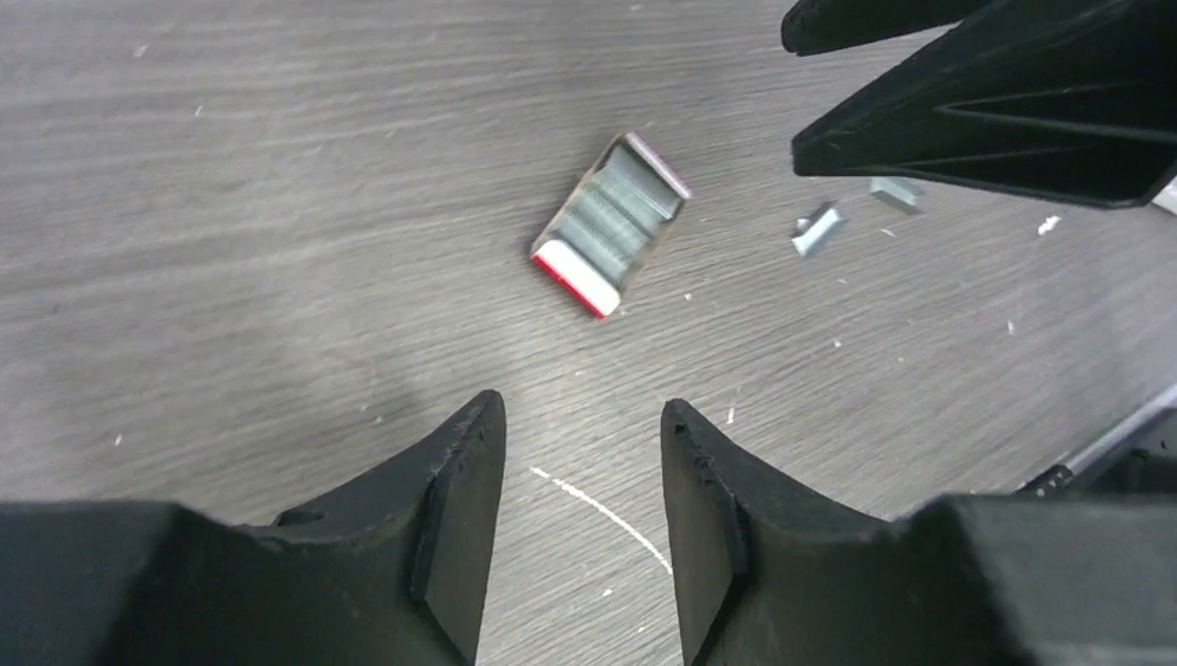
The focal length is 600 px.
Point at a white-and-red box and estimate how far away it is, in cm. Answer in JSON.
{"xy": [594, 246], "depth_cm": 24.3}
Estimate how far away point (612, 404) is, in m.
0.245
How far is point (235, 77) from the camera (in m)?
0.192
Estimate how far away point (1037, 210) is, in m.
0.401
